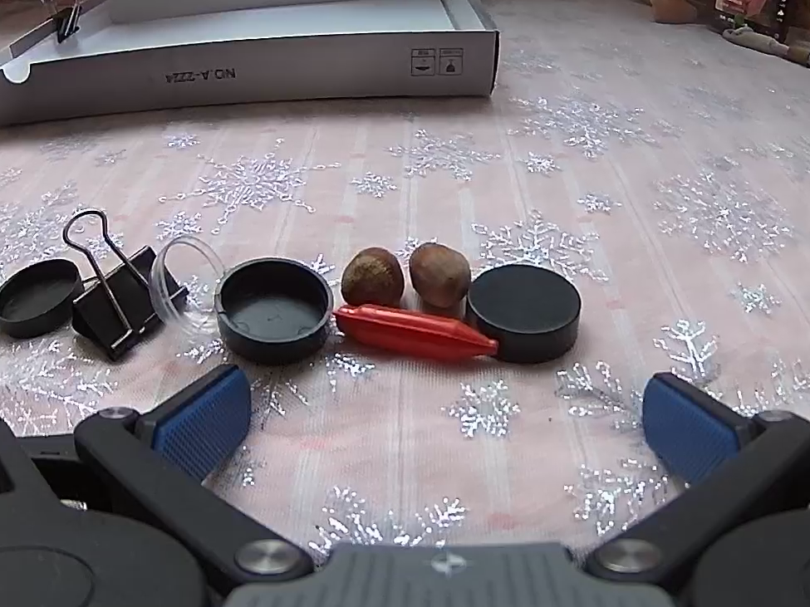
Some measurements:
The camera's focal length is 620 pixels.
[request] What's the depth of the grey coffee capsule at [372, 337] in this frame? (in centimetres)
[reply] I can't find the grey coffee capsule in this picture.
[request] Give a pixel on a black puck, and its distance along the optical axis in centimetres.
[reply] [523, 311], 17.2 centimeters
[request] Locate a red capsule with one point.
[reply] [413, 331]
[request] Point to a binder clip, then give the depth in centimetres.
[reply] [65, 21], 38.1 centimeters
